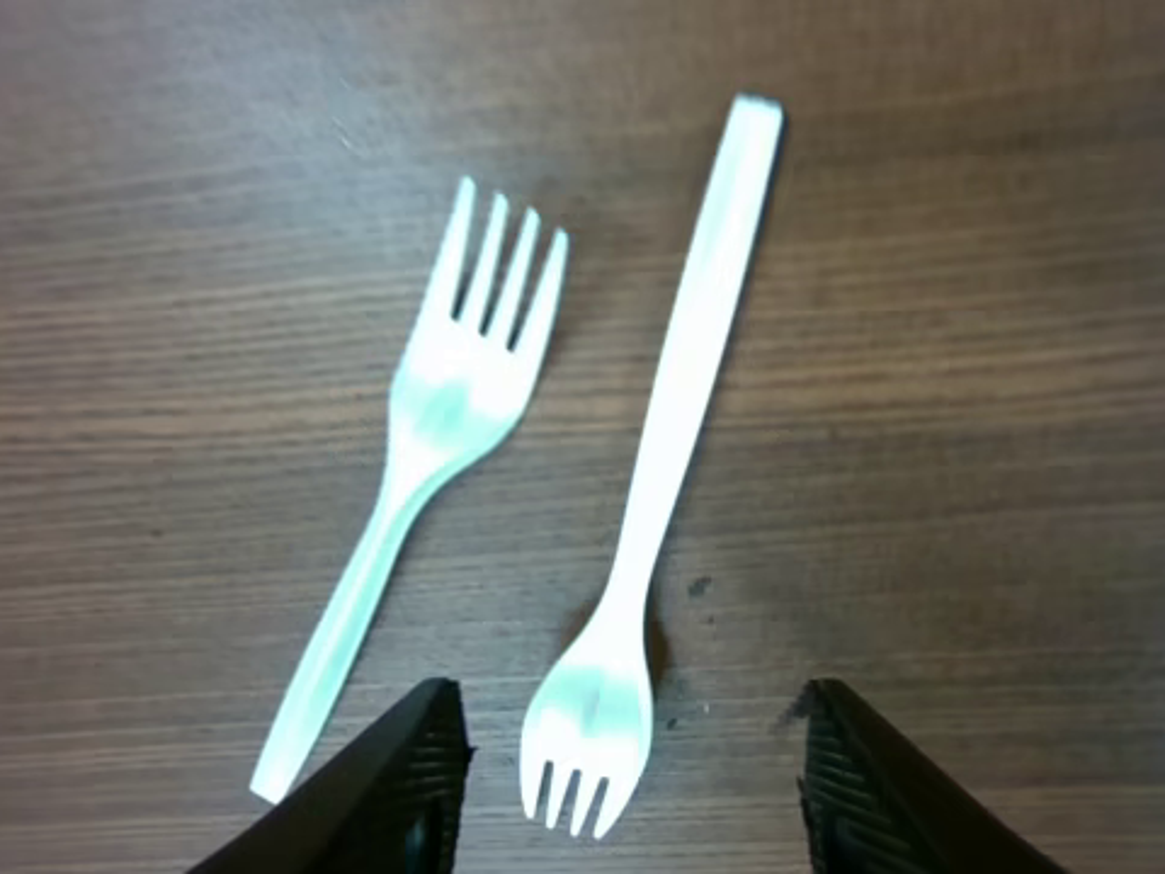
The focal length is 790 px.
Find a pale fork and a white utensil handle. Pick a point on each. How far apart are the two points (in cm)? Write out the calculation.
Pale fork: at (462, 384), depth ≈ 16.0 cm
White utensil handle: at (743, 161), depth ≈ 14.3 cm
Gap in the image plane ≈ 6.7 cm
Depth gap = 16.0 - 14.3 = 1.7 cm
Straight-line distance = √(gap in the image plane² + depth gap²) = √(6.7² + 1.7²) = 6.9 cm
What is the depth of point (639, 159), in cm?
14.7
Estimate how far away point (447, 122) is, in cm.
15.0
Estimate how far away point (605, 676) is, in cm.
16.7
